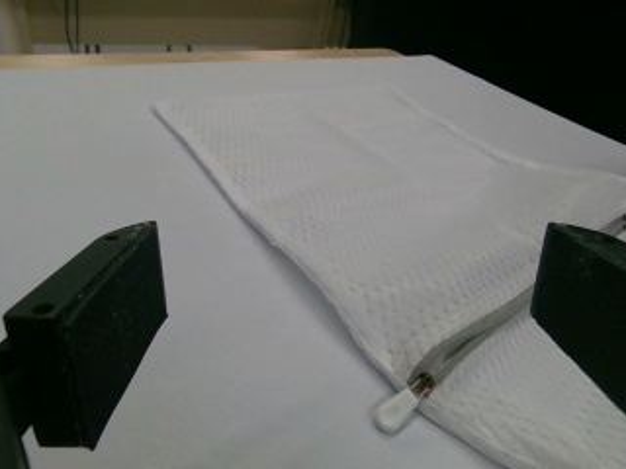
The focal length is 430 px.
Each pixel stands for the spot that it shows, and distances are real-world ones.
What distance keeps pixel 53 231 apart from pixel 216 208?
0.091 metres

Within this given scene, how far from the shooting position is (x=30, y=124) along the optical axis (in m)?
0.311

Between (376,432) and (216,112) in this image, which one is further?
(216,112)

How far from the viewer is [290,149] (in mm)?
350

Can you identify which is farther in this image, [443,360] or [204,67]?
[204,67]

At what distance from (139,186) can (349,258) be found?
14.3 centimetres

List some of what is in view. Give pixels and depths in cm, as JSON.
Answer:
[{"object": "bag", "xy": [380, 186], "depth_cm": 32.9}]

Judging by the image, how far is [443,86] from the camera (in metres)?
0.568

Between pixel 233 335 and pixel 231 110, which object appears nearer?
pixel 233 335

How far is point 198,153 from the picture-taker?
0.316 m

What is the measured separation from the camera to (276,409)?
177 millimetres

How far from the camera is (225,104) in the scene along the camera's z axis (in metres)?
0.394

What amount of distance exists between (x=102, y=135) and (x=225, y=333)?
0.670 feet

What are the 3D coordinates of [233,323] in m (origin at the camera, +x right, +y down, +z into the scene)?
(-0.038, 0.043, 0.205)

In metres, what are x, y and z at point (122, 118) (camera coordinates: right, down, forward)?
(-0.156, -0.095, 0.343)

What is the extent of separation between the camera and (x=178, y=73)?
44.1 centimetres

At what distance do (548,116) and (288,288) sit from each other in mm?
495

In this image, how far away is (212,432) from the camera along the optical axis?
0.164 metres
